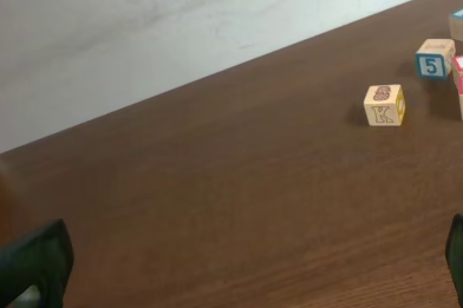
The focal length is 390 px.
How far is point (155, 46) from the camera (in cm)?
61.3
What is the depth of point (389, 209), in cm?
29.0
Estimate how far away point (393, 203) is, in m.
0.293
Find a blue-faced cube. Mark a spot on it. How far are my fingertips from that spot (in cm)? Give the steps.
Where the fingertips would meet: at (258, 236), depth ≈ 9.5 cm
Blue-faced cube: at (435, 53), depth ≈ 39.4 cm
Ahead = object depth - fingertip depth = 39.4 - 9.5 = 29.9 cm
Right of the fingertips ≈ 18.0 cm
Down from the fingertips ≈ -8.3 cm
Total distance = √(ahead² + right² + down²) = √(29.9² + 18.0² + (-8.3)²) = 35.9 cm
